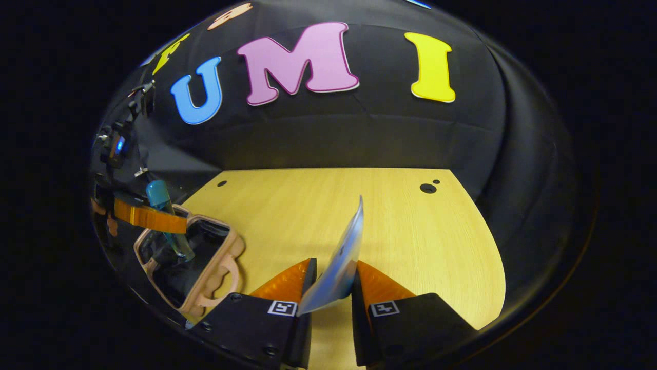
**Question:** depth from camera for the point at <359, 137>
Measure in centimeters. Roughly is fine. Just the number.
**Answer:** 50

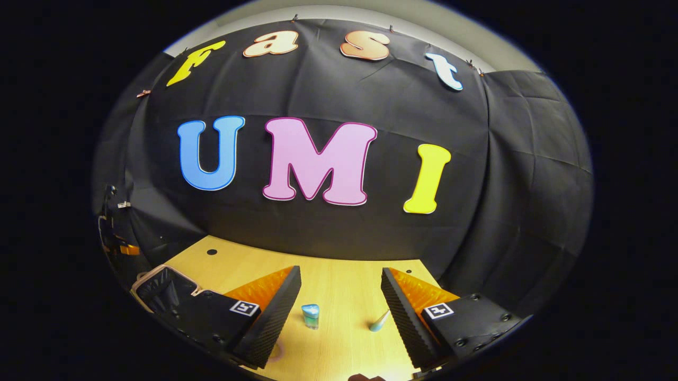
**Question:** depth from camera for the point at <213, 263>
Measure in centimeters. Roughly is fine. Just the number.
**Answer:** 49

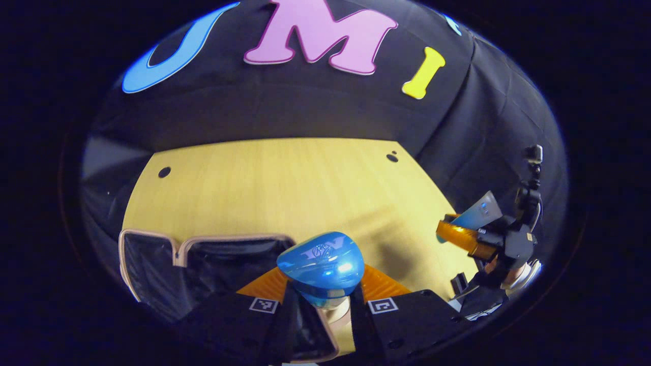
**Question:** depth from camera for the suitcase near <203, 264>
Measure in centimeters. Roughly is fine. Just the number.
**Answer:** 20

